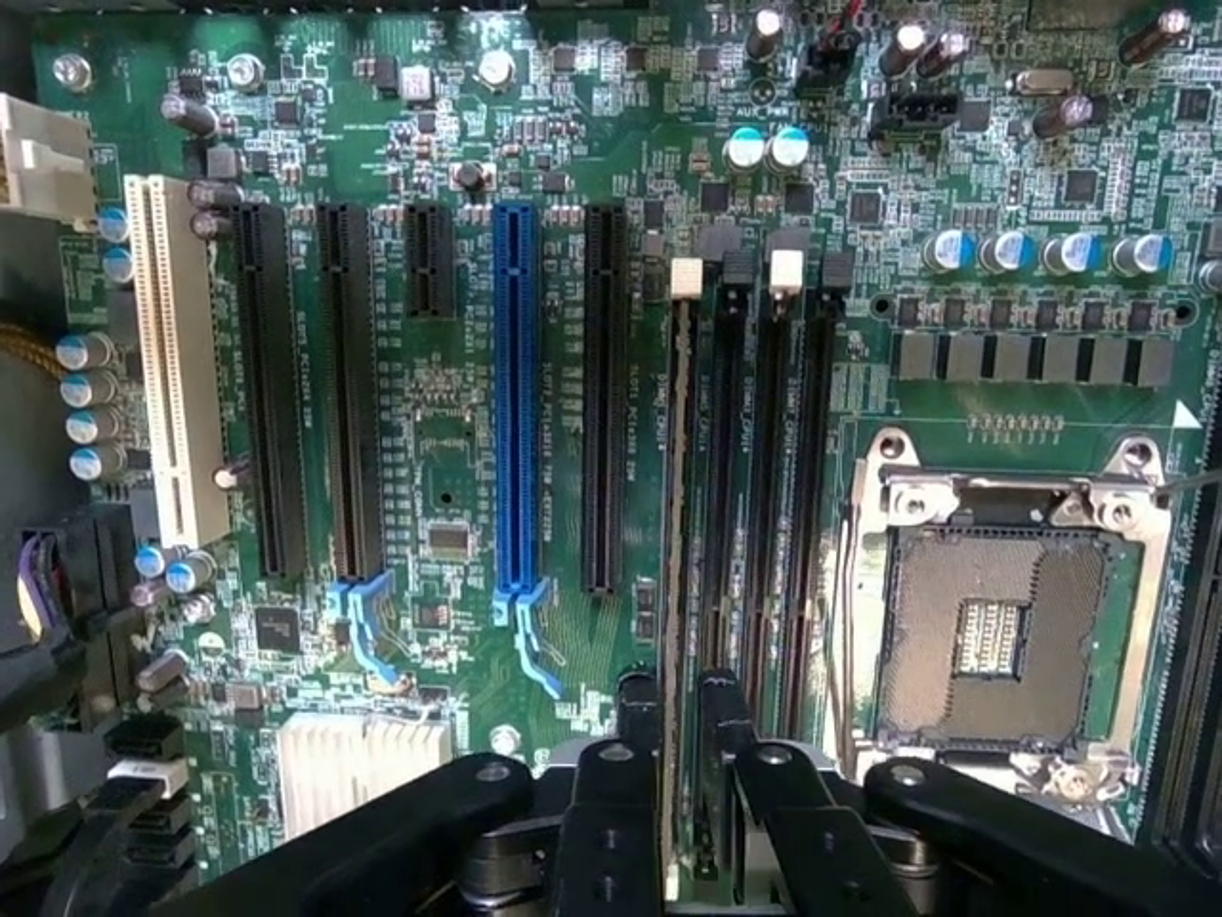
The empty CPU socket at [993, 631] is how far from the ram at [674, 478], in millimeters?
roughly 87 mm
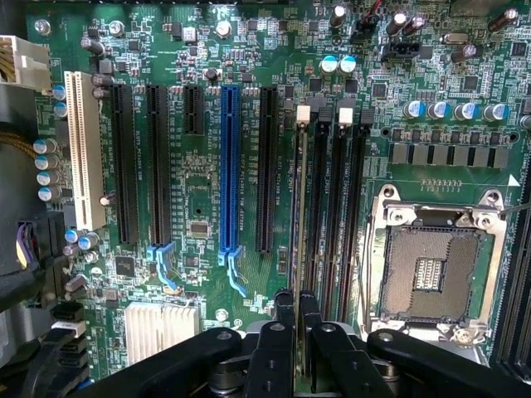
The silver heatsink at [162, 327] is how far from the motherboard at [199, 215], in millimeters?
roughly 74 mm
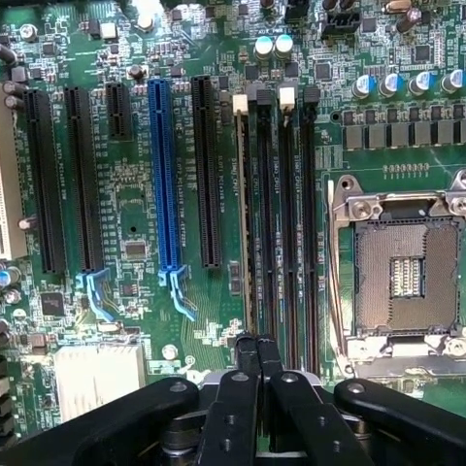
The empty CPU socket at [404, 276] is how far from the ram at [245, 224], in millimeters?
roughly 82 mm
